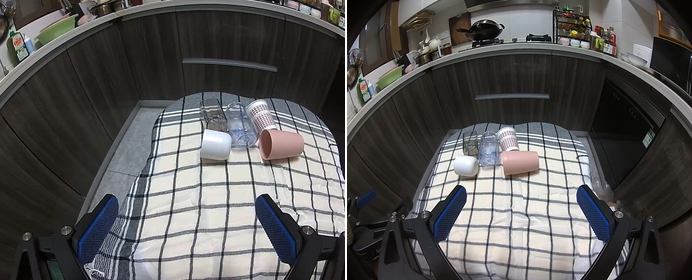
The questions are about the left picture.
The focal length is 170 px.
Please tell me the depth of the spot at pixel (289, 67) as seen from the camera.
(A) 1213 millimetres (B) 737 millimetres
(B)

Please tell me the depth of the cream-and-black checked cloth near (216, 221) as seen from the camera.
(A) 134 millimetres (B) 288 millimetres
(B)

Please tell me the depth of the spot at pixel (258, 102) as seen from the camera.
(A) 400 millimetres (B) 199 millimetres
(A)

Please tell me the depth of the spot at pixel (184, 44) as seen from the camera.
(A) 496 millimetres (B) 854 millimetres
(B)

